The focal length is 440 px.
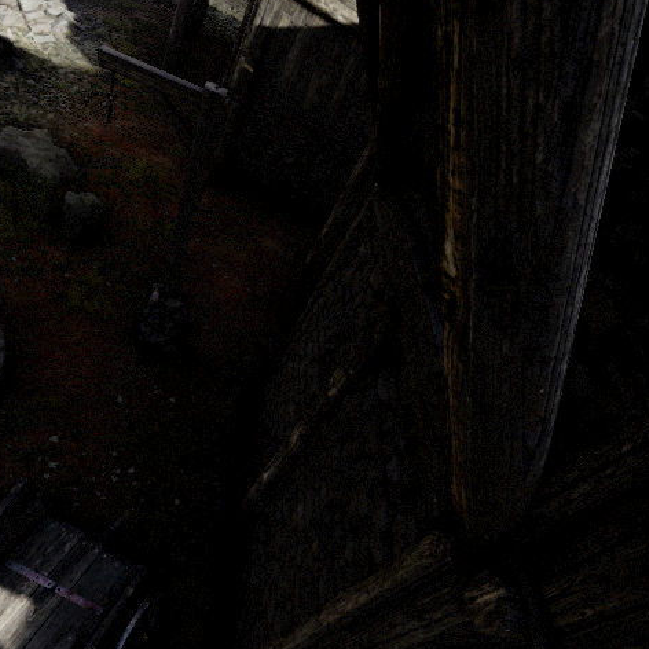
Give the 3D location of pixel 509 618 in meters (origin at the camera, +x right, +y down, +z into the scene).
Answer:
(0.94, 1.50, 2.06)

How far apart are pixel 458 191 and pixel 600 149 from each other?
1.06ft

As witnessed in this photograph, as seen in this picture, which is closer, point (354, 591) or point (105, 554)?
point (354, 591)

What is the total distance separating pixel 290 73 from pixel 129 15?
10750 mm

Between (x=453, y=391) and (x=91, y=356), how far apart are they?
795 centimetres

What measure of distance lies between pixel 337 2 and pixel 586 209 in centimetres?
1255

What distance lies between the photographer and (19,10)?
14641 mm

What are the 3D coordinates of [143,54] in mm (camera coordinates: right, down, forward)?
(-6279, -9279, 16653)

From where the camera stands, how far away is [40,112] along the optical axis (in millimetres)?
12089

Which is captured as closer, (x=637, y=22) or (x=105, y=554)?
(x=637, y=22)

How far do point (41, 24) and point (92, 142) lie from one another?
5.55 meters

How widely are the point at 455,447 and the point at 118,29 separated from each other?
2041 centimetres

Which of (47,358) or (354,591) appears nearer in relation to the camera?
(354,591)

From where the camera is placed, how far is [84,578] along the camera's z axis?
16.9 ft

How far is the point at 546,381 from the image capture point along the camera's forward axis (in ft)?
4.95

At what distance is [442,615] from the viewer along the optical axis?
2532 mm

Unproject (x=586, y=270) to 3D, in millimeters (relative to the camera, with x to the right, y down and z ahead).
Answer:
(772, -149, 1294)

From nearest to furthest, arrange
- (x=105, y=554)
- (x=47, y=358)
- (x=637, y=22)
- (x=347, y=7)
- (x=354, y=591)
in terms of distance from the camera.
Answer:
(x=637, y=22), (x=354, y=591), (x=105, y=554), (x=47, y=358), (x=347, y=7)

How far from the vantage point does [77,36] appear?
15.6 meters

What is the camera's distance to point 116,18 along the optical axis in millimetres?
17585

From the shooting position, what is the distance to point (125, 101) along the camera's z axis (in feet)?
46.4

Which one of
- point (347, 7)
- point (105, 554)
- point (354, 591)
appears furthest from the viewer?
point (347, 7)

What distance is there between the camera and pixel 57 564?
5.15 m
